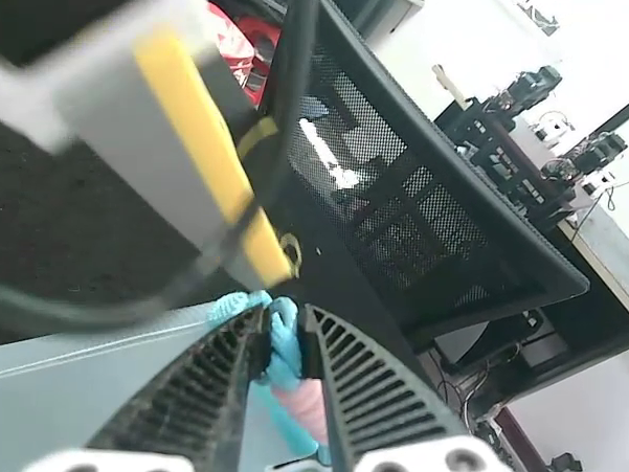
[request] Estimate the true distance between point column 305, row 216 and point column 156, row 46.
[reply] Just about 50.7 cm.
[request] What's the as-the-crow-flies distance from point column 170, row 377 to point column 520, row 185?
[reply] 107.8 cm or so.
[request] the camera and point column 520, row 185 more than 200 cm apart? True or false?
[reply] False.
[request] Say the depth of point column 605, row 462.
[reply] It's 143.2 cm away.
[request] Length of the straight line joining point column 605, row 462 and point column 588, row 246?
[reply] Best guess: 75.5 cm.
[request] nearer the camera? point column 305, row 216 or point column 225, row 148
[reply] The nearer one is point column 225, row 148.
